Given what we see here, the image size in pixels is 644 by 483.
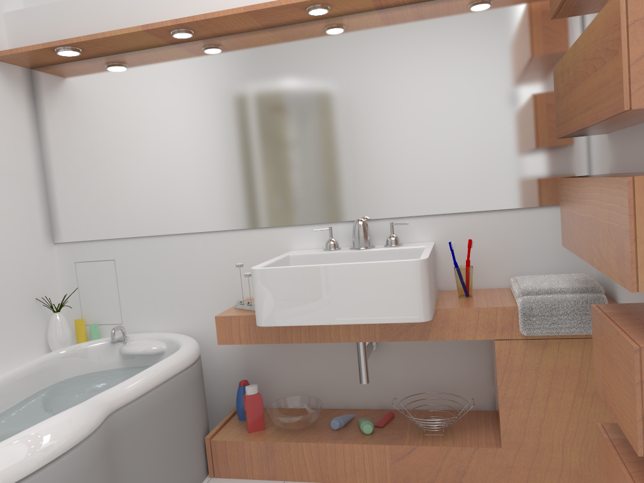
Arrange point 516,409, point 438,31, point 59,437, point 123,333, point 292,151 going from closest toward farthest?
point 59,437 < point 516,409 < point 438,31 < point 292,151 < point 123,333

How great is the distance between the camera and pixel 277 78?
250 centimetres

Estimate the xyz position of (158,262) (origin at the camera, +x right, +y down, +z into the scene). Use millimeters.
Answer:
(-807, 104, 2759)

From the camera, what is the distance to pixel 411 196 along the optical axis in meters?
2.41

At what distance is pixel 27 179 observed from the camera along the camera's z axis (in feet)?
8.99

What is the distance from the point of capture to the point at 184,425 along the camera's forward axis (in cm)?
226

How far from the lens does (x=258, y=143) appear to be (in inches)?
101

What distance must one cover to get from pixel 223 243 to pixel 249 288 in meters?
0.25

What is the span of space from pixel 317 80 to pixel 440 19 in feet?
1.87

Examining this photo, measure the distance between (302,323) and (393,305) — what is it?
34cm

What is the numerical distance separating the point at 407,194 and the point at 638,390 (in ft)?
4.47

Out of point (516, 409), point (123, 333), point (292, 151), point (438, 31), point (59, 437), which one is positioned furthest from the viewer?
point (123, 333)

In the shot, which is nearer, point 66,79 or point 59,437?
point 59,437

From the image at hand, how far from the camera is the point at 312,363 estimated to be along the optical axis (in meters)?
2.62

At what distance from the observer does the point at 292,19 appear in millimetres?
2395

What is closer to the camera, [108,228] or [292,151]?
[292,151]

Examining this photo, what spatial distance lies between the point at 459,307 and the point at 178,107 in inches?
62.3

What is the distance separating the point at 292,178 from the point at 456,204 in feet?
2.43

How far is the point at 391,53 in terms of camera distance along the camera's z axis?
237 centimetres

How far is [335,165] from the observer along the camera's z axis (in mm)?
2482

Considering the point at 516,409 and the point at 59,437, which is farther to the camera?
the point at 516,409

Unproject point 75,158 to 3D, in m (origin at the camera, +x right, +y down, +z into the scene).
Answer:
(-1.24, -0.42, 2.80)

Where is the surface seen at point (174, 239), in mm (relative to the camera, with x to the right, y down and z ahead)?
(-720, -11, 2724)
